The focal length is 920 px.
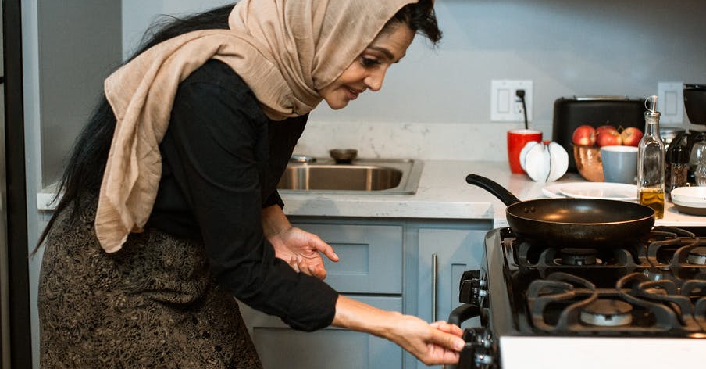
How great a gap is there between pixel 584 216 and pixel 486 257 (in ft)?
0.69

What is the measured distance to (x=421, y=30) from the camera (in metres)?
1.33

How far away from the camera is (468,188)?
2133mm

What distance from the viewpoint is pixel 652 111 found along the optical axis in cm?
169

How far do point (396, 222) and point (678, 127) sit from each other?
89cm

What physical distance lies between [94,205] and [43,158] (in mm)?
757

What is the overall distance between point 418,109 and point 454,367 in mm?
1471

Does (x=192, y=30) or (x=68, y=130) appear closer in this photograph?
(x=192, y=30)

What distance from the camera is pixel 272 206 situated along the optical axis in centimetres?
170

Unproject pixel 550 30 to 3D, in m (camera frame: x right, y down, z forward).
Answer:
(0.55, -0.43, 2.52)

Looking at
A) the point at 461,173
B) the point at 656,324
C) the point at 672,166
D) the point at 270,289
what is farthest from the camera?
the point at 461,173

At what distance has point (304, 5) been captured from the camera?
1265mm

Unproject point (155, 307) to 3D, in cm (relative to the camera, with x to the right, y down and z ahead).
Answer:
(-30, 19, 141)

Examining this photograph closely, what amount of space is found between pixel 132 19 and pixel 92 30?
221 millimetres

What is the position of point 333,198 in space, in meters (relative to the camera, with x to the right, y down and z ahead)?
(-0.04, 0.03, 2.02)

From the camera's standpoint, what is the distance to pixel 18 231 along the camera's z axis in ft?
6.77

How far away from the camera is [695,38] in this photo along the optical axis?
2498 mm

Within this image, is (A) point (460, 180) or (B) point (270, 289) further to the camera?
(A) point (460, 180)

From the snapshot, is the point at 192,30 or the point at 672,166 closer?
the point at 192,30

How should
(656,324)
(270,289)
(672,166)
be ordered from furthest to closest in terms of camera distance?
(672,166) > (270,289) > (656,324)

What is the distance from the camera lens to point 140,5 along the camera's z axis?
8.55 ft

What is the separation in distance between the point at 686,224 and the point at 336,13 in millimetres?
805

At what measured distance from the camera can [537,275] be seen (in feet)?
4.04
